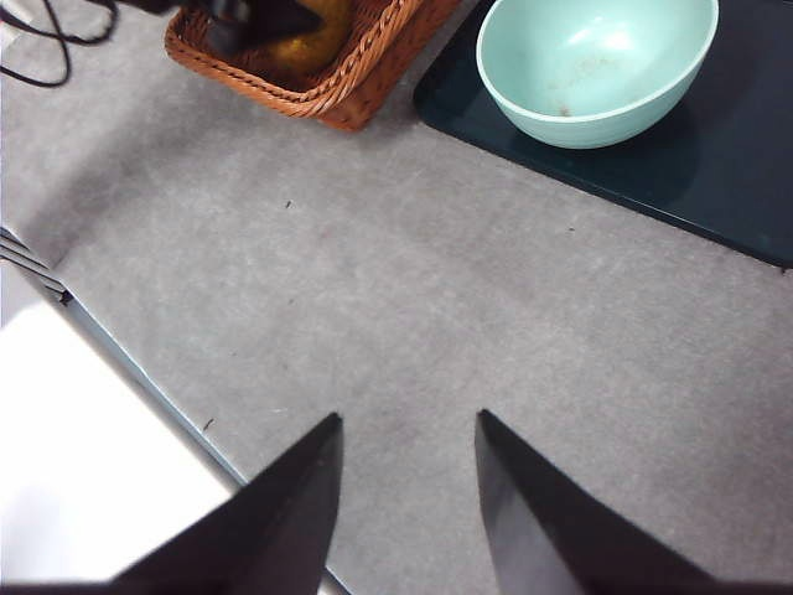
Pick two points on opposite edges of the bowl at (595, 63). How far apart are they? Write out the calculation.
Physical size ≈ 10.5 cm
Edges: (480, 74), (696, 74)
Size in the image = 696 - 480 = 216 px
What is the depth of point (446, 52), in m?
0.397
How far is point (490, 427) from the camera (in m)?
0.111
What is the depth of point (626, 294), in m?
0.293
